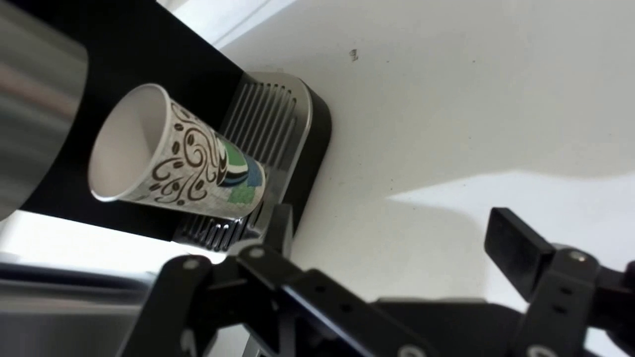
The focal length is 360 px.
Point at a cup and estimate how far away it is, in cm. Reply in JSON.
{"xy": [198, 158], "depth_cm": 25.5}
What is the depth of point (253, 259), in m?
0.111
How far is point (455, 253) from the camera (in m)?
0.259
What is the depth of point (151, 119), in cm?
26.8
